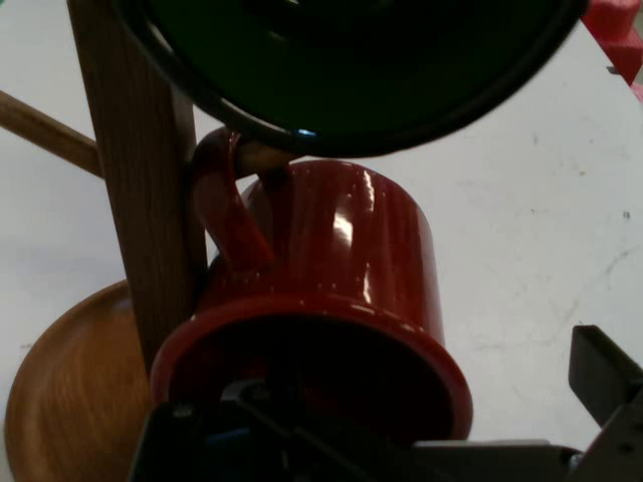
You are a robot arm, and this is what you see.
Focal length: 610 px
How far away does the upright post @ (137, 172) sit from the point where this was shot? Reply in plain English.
The distance between the camera and the upright post @ (137, 172) comes out to 17.8 cm.
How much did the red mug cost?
I can't tell the red mug's price from the photo.
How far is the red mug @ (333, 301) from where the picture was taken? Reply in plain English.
The depth of the red mug @ (333, 301) is 17.0 cm.
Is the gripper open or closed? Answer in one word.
Open
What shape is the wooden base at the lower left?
Round and flat, like a disc.
